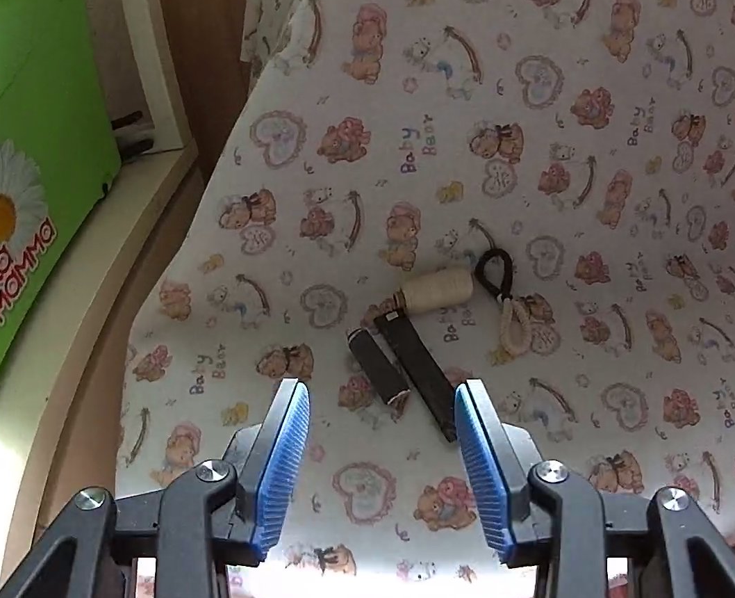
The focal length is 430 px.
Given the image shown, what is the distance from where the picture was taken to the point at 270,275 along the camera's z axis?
0.973 ft

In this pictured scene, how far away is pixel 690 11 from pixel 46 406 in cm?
51.5

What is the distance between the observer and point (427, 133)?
25.4 centimetres

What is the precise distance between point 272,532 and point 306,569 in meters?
0.14

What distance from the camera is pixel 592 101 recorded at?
23.1cm

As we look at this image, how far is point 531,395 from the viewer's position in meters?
0.24

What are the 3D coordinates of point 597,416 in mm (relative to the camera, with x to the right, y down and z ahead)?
(140, 73, 228)

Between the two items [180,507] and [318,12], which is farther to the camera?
[318,12]

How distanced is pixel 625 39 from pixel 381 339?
260 millimetres

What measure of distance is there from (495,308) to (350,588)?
203 millimetres

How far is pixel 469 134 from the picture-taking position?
25.1cm

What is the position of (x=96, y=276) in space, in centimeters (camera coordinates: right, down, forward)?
(-22.6, -1.6, 30.3)

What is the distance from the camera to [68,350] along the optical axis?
0.25 meters

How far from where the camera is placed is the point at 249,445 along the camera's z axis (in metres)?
0.09

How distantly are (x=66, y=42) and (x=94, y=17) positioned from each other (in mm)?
98

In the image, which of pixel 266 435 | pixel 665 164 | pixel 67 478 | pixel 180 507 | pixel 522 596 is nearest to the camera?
pixel 180 507

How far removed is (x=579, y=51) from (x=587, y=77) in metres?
0.02

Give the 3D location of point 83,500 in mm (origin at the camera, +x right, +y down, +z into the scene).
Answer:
(-56, 41, 64)

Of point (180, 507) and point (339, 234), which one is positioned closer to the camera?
point (180, 507)

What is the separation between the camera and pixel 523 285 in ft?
0.99

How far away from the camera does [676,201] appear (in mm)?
286

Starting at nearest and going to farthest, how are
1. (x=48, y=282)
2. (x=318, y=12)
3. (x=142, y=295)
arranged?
(x=318, y=12) → (x=48, y=282) → (x=142, y=295)

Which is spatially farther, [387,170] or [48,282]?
[48,282]
